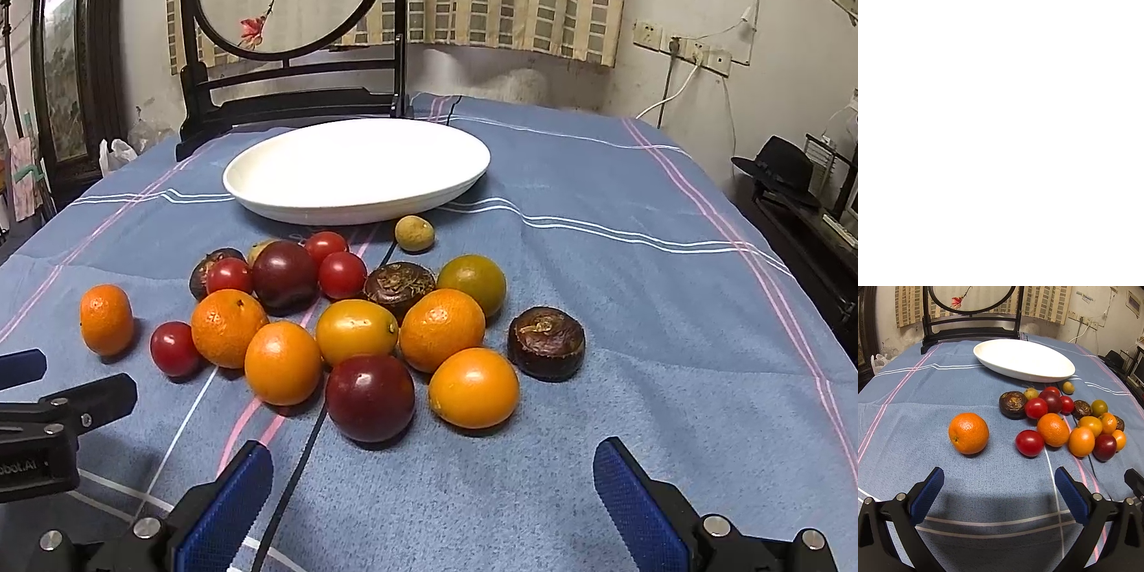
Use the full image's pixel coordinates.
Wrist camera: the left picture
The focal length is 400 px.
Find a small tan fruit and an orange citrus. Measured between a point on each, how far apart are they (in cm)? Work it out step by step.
Small tan fruit: at (414, 233), depth ≈ 27.3 cm
Orange citrus: at (475, 388), depth ≈ 16.2 cm
Difference in the image plane ≈ 9.6 cm
Depth difference = 27.3 − 16.2 = 11.1 cm
Total distance = √(difference in the image plane² + depth difference²) = √(9.6² + 11.1²) = 14.7 cm
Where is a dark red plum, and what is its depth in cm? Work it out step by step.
Position in the image: (370, 398)
Opposite edges: (369, 354), (372, 445)
Size in the image = √((372 − 369)² + (445 − 354)²) = 91 px
Real size ≈ 3.8 cm
Depth = focal length × real size ÷ size in the image = 400 × 3.8 ÷ 91 = 16.7 cm
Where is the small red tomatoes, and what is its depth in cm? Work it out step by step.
Position in the image: (342, 275)
Opposite edges: (317, 278), (367, 271)
Size in the image = √((367 − 317)² + (278 − 271)²) = 50 px
Real size ≈ 3.0 cm
Depth = focal length × real size ÷ size in the image = 400 × 3.0 ÷ 50 = 24.0 cm
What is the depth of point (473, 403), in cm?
16.2
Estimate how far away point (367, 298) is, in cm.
22.4
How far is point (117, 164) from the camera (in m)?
0.929
